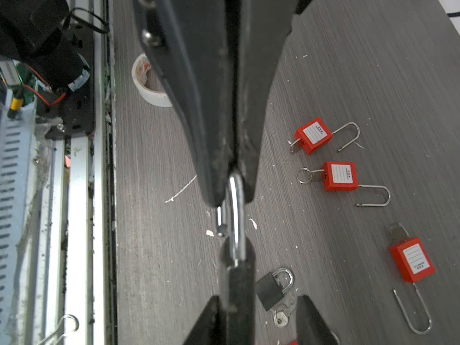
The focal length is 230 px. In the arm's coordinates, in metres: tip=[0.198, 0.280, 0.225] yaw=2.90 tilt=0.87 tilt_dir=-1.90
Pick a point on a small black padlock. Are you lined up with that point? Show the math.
Small black padlock: at (237, 305)
Where the gripper would land if lowered straight down: (258, 306)
Error right in the picture: about -0.009 m
Error up in the picture: about 0.003 m
Picture right, in the arm's axes = (cos(yaw), sin(yaw)) = (cos(2.90), sin(2.90)) = (-0.971, 0.239)
Picture up, in the arm's axes = (-sin(yaw), cos(yaw)) = (-0.239, -0.971)
Move = error right * picture right + error up * picture up = -0.009 * (-0.971, 0.239) + 0.003 * (-0.239, -0.971) = (0.008, -0.005) m
New position = tip + move = (0.198, 0.280) + (0.008, -0.005) = (0.206, 0.275) m
Distance to move = sqrt(0.008^2 + (-0.005)^2) = 0.009 m
Lined up (within 0.02 m)? 0.009 < 0.02, so yes
